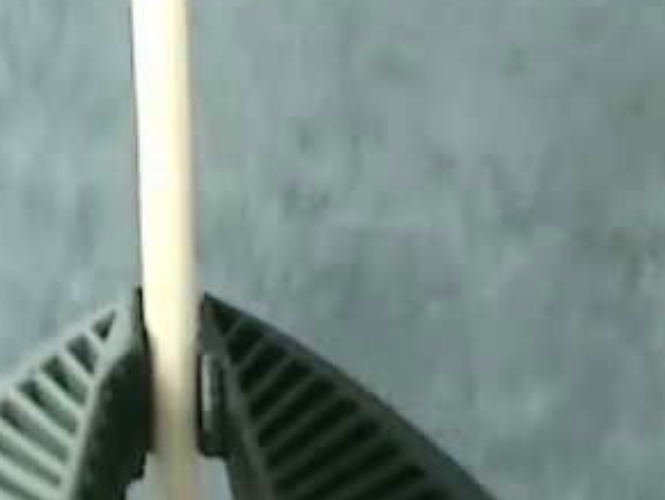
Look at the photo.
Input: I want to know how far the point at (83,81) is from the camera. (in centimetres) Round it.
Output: About 18 centimetres from the camera.
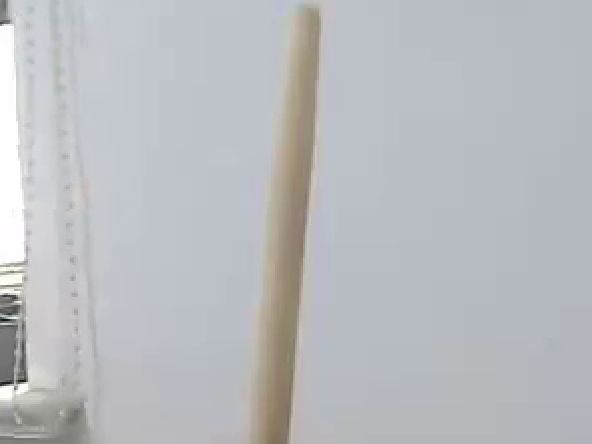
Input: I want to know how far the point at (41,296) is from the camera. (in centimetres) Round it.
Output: About 65 centimetres from the camera.
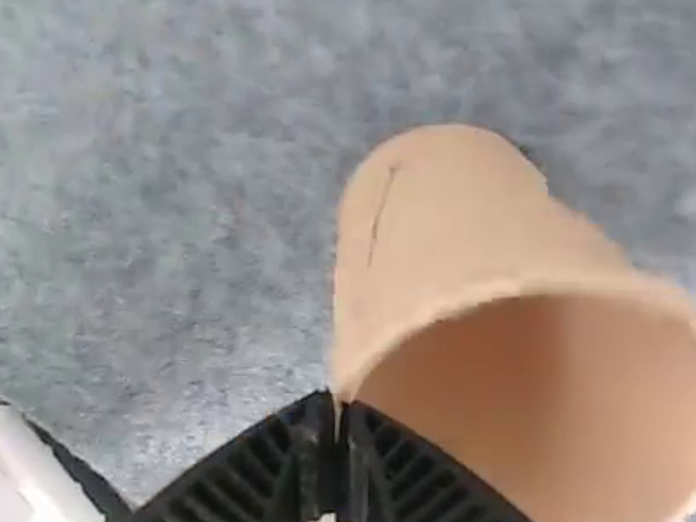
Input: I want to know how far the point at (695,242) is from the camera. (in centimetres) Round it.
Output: About 21 centimetres from the camera.
